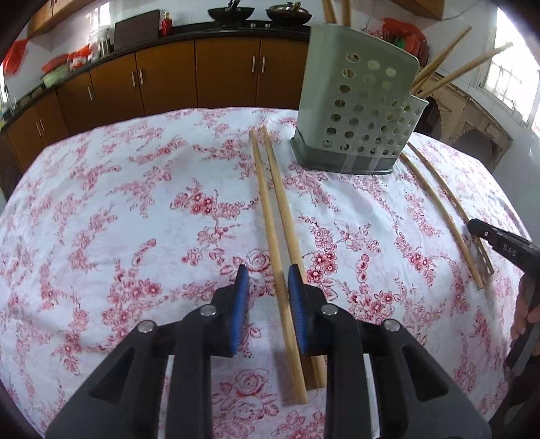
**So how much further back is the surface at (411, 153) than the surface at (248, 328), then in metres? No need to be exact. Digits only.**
0.17

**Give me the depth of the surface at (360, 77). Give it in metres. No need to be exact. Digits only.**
0.13

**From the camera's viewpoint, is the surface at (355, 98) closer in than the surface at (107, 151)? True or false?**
True.

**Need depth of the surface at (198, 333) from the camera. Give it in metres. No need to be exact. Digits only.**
0.06

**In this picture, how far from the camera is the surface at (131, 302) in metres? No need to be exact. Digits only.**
0.11

